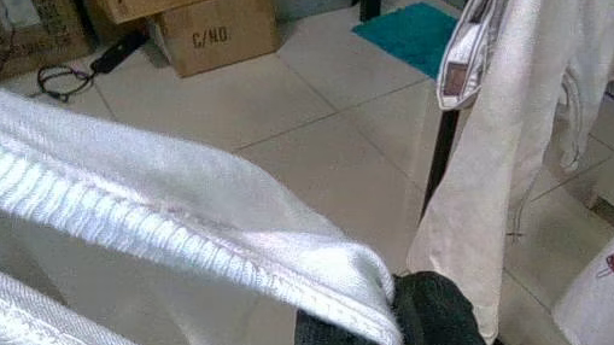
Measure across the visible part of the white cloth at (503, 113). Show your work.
Real size: about 18.8 cm
Endpoints: (440, 81), (580, 153)
Size in pixels = sqrt((580 - 440)^2 + (153 - 81)^2) = 157 px
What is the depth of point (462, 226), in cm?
38.1
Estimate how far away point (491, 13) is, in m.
0.49
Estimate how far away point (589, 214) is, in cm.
109.9
